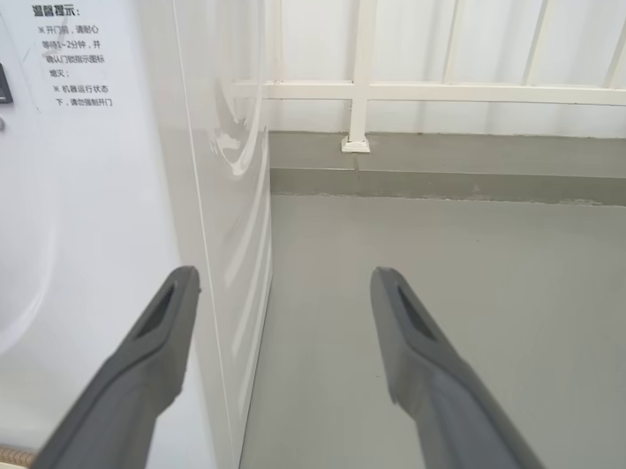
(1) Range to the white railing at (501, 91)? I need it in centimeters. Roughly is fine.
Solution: 99 centimeters
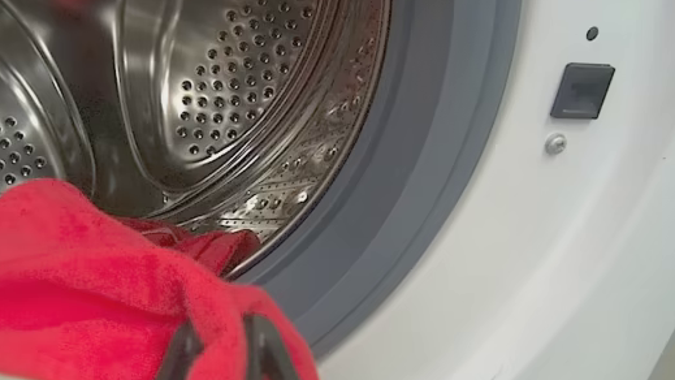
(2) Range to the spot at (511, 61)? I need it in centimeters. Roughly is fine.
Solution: 25 centimeters
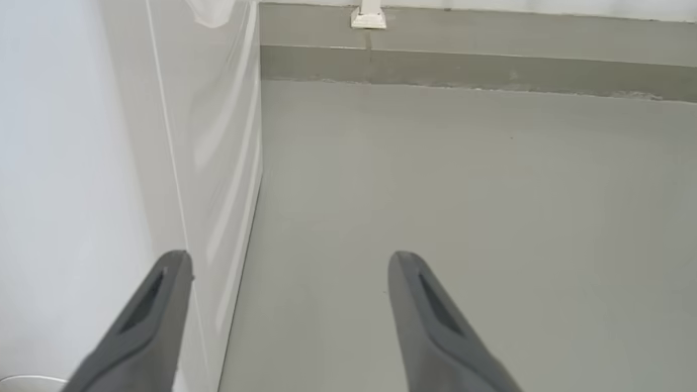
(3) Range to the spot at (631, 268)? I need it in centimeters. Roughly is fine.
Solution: 64 centimeters
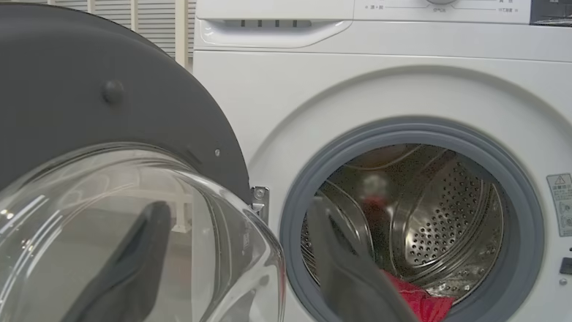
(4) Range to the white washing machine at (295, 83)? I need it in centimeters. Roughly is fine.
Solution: 45 centimeters
